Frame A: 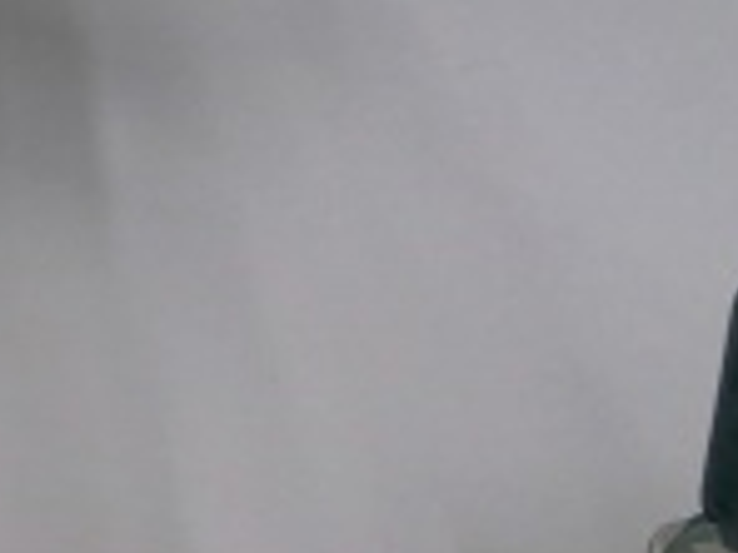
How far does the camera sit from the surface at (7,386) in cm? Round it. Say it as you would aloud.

Twenty-two centimetres.

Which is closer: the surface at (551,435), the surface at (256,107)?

The surface at (551,435).

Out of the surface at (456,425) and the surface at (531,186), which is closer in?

The surface at (456,425).

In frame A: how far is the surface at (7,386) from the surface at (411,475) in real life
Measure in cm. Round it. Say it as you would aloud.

Nine centimetres.

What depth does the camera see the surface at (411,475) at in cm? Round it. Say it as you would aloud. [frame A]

Twenty-three centimetres.

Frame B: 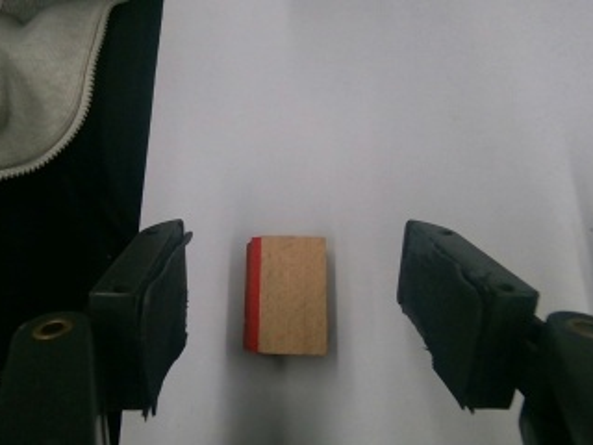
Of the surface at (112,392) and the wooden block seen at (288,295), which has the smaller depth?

The surface at (112,392).

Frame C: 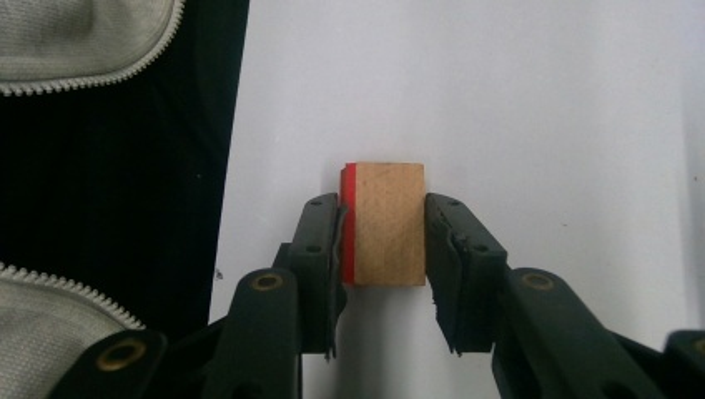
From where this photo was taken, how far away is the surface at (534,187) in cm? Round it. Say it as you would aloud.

Twelve centimetres.

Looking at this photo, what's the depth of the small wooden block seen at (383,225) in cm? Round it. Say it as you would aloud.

Nine centimetres.

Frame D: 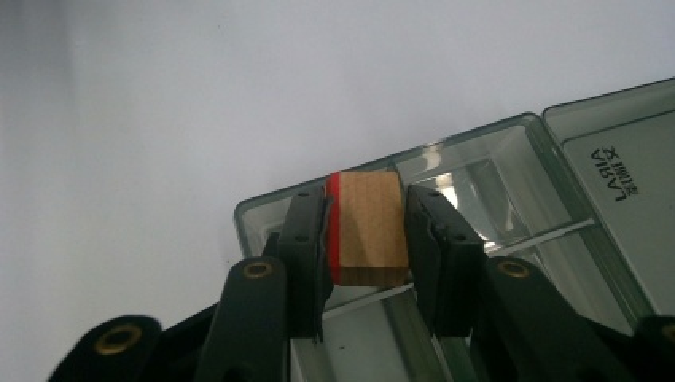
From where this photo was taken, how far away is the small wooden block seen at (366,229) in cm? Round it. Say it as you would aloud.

Nine centimetres.

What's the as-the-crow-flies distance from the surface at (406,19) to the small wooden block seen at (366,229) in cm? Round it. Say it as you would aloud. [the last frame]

Seventeen centimetres.

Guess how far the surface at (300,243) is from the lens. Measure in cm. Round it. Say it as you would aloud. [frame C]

Seven centimetres.

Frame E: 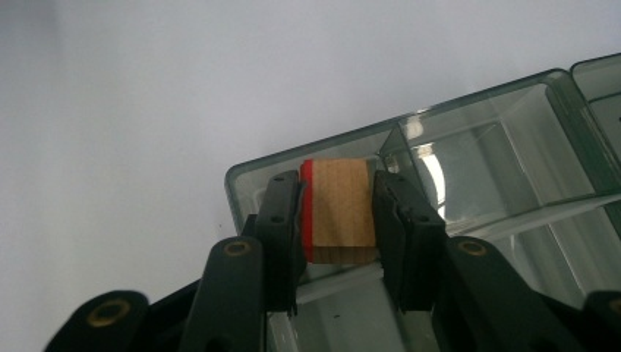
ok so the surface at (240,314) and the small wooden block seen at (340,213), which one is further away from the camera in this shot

The small wooden block seen at (340,213).

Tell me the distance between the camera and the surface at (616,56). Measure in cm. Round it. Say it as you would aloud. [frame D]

Twenty centimetres.

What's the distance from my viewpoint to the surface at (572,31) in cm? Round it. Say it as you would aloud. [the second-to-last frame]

Twenty-one centimetres.

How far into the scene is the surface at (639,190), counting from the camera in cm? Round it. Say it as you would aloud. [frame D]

Sixteen centimetres.

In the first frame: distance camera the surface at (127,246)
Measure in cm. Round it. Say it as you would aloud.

Twenty-five centimetres.

